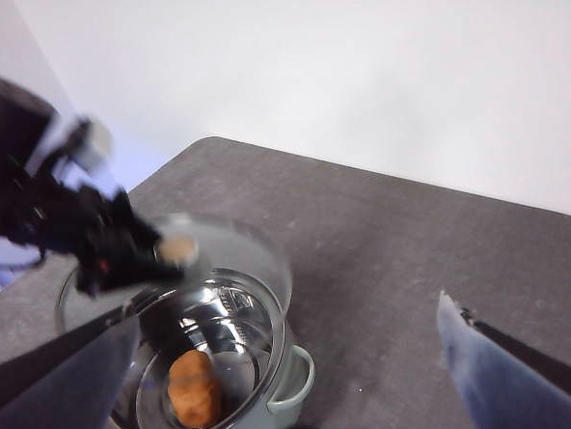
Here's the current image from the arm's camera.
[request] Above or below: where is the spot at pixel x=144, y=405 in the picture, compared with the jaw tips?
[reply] below
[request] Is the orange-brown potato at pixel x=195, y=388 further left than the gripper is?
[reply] yep
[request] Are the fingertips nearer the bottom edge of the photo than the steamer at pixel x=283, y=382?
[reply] nope
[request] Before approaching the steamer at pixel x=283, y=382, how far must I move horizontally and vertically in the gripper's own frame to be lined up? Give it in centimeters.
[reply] 0.8 cm to the left and 20.9 cm down
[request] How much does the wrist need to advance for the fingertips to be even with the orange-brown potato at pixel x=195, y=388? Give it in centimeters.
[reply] 24.7 cm
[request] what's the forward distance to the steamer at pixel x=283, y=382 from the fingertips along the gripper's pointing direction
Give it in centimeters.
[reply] 21.5 cm
